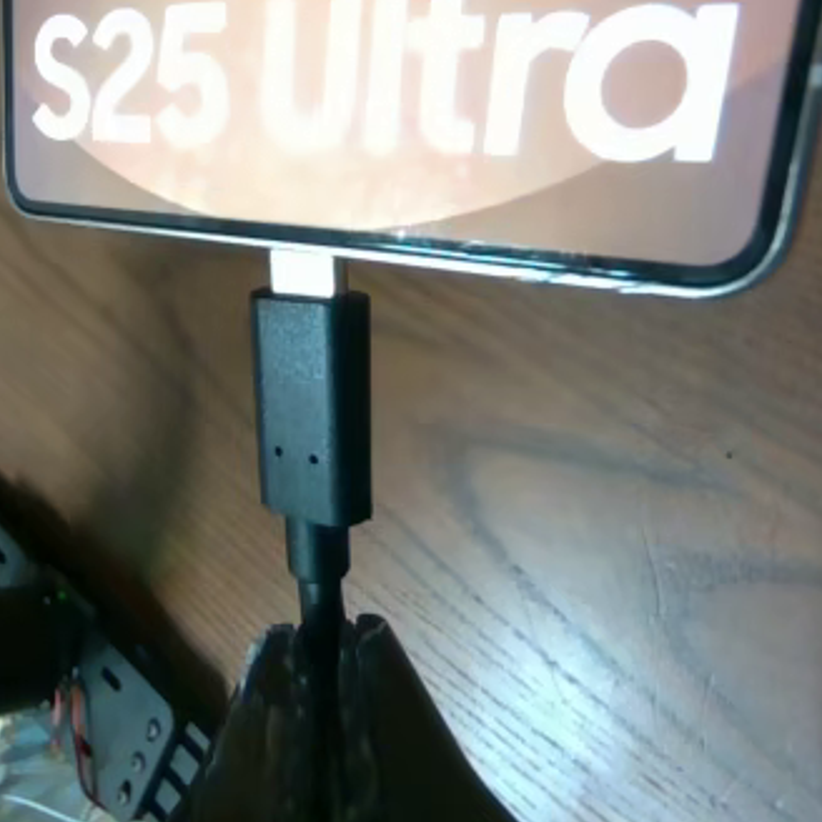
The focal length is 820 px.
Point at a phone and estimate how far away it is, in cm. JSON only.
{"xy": [515, 109], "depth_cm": 6.5}
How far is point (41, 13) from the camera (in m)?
0.08
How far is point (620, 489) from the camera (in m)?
0.29
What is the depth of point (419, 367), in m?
0.34
